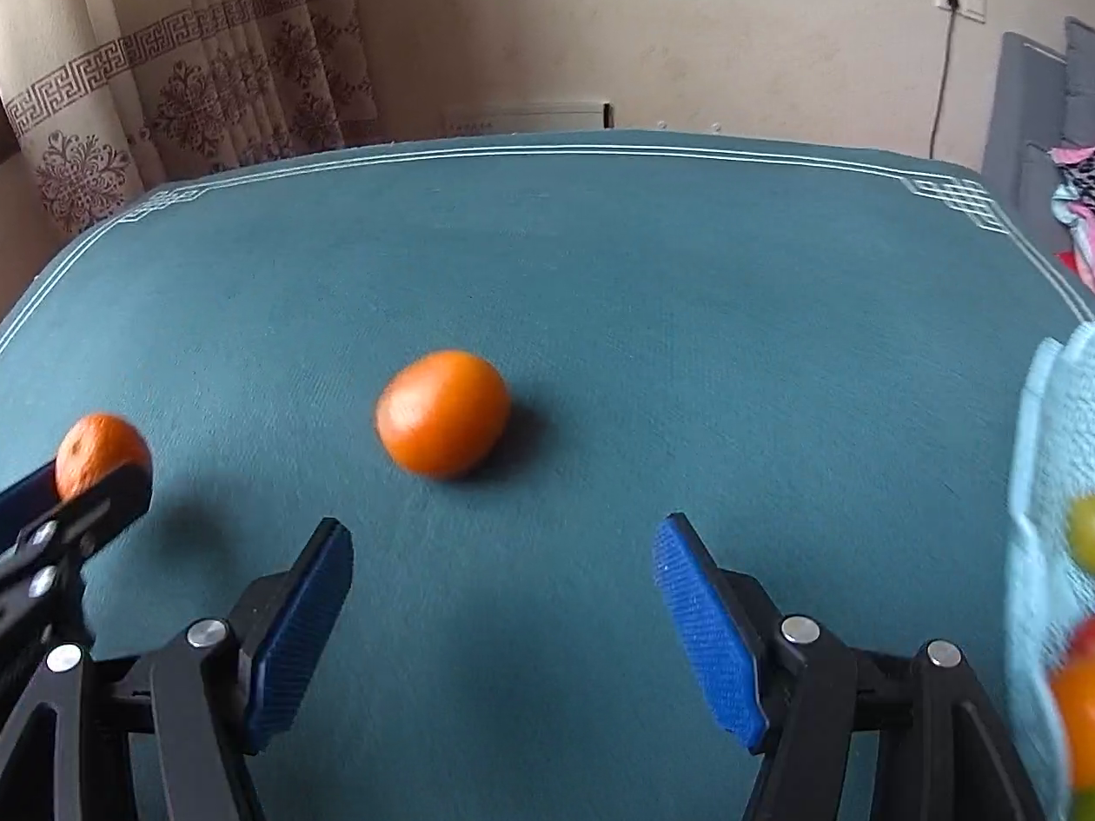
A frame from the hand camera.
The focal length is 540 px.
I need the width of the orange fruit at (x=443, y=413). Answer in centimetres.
Best guess: 4.0 cm.
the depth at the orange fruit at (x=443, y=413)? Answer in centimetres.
It's about 15.1 cm away.
